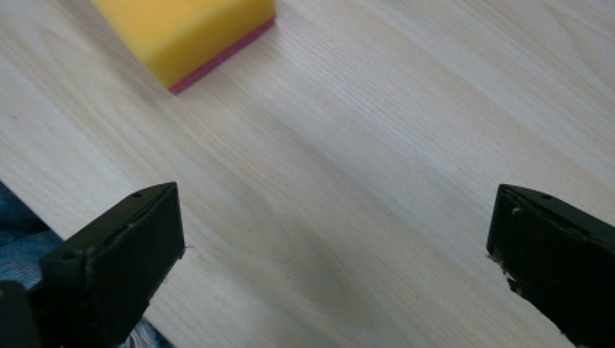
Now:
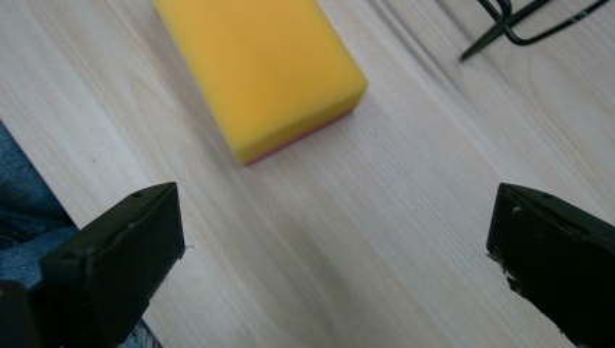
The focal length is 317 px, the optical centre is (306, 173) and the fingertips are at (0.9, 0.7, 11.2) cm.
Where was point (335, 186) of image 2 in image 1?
[281, 106]
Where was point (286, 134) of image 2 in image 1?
[200, 44]
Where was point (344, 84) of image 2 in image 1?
out of view
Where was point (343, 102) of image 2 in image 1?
[252, 2]
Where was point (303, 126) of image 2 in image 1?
[218, 35]
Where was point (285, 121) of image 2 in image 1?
[191, 23]
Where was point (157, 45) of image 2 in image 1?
out of view
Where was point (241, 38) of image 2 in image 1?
out of view
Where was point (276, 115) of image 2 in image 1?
[180, 19]
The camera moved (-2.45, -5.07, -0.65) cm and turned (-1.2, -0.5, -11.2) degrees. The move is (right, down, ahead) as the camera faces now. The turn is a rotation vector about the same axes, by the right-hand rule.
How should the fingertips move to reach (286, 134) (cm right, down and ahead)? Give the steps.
In image 1: (200, 44)
Lens distortion: small
Without the rotation = (200, 44) rotated by (1.2, 0.5, 11.2) degrees = (230, 19)
Disparity in y = 19 - 134 = -115 px
Pixels from centre = 19 - 173 = -154 px
Depth = (focal length · move down - pixels from centre · move ahead) / disparity = (317 · (-5.07) - (-154) · (-0.65)) / (-115) = (-1607.19 - 100.1) / (-115) = -1707.29 / (-115) = 14.8 cm
Right of the camera = (x - centre x) · depth / focal length = (286 - 306) · 14.8 / 317 = -0.9 cm
Down from the camera = (y - centre y) · depth / focal length = (134 - 173) · 14.8 / 317 = -1.8 cm
Offset = (right, down, depth) - fingertips = (-0.9, -1.8, 14.8) - (0.9, 0.7, 11.2) = (-1.8, -2.5, 3.6) cm
Between the fingers? no
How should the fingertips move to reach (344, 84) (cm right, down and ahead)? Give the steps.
In image 1: out of view, so can't triangulate
Depth by eye ≈ 14.1 cm
Right of the camera = (x - centre x) · depth / focal length = (344 - 306) · 14.1 / 317 = 1.7 cm
Down from the camera = (y - centre y) · depth / focal length = (84 - 173) · 14.1 / 317 = -4.0 cm
Offset = (right, down, depth) - fingertips = (1.7, -4.0, 14.1) - (0.9, 0.7, 11.2) = (0.8, -4.7, 2.9) cm
Between the fingers? no
